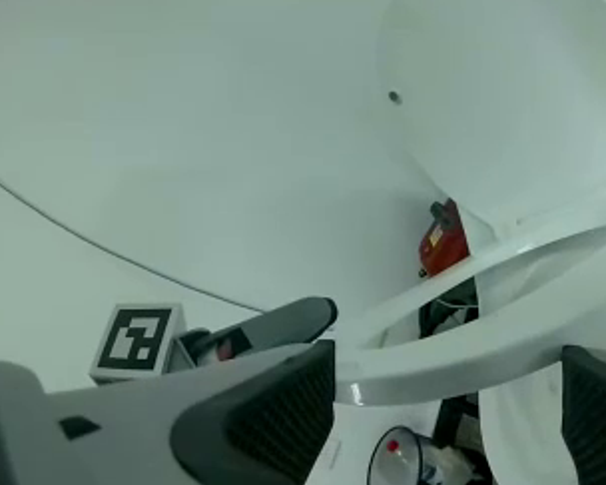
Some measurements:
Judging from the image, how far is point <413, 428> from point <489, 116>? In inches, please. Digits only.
35.5
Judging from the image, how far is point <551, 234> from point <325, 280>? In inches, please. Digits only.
25.6
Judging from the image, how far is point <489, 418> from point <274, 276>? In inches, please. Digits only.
25.4
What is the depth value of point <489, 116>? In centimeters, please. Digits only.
33.1
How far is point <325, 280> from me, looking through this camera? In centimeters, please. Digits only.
90.8
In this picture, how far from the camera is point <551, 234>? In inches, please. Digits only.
13.1
